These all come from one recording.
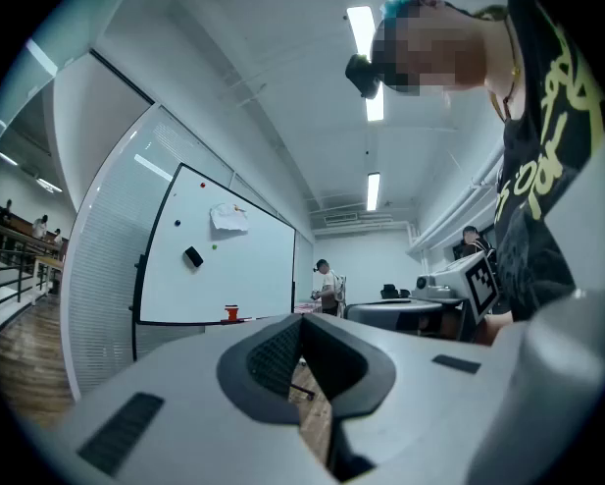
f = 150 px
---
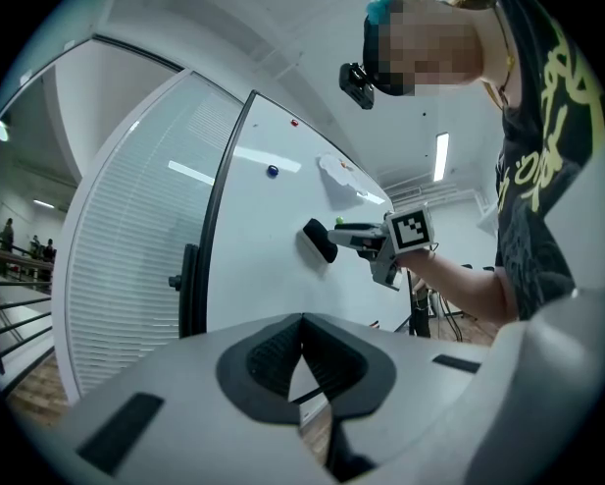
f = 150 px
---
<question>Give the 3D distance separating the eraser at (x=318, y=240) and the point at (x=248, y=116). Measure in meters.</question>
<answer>About 0.42 meters.</answer>
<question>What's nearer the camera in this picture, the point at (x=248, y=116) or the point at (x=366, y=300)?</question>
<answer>It's the point at (x=248, y=116).</answer>
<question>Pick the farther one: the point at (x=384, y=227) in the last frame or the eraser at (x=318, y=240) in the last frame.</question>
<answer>The eraser at (x=318, y=240) in the last frame is more distant.</answer>
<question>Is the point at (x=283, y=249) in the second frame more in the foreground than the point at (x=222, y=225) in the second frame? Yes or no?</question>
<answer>no</answer>
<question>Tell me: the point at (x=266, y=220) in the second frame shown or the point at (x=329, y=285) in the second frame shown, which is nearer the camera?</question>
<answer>The point at (x=266, y=220) in the second frame shown is nearer the lens.</answer>
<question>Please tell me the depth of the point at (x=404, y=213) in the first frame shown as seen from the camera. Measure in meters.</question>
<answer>Roughly 4.26 meters.</answer>
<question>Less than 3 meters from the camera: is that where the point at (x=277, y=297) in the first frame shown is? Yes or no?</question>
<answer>yes</answer>
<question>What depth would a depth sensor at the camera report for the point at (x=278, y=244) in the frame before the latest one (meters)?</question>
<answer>Around 1.32 meters.</answer>
